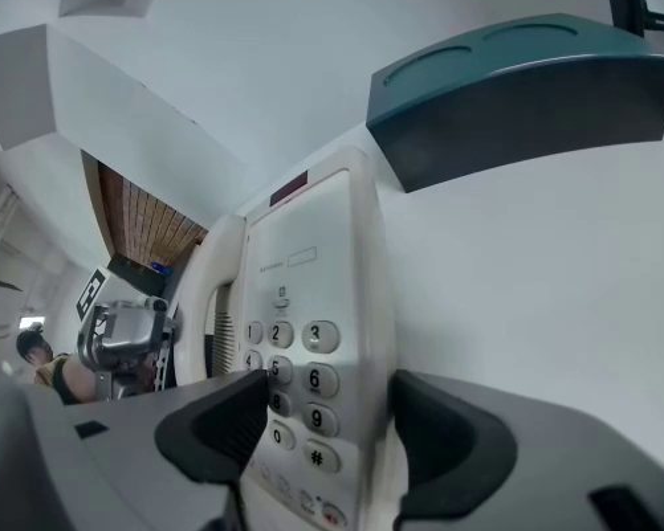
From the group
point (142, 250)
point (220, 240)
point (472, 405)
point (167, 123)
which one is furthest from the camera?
point (142, 250)

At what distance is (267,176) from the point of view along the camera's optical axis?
413mm

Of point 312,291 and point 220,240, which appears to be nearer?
point 312,291

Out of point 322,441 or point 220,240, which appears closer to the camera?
point 322,441

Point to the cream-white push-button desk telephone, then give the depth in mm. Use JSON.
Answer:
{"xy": [310, 338], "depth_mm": 78}

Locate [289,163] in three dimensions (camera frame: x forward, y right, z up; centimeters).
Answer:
(37.6, -8.4, 20.6)

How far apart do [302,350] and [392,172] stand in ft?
0.542

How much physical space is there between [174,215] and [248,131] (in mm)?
951

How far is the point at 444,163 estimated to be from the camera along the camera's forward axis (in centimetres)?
11.8

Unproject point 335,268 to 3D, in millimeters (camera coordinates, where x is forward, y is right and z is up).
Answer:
(81, 2, -1)

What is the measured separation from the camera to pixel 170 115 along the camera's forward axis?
11.15 inches

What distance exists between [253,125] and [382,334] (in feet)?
1.324

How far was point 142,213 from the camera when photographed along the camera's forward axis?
94.5 cm

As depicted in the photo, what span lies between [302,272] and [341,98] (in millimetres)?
308

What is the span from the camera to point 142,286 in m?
1.178

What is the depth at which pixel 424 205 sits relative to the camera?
5.30 inches

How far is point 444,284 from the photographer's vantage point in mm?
105

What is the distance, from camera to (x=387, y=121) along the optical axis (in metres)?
0.101
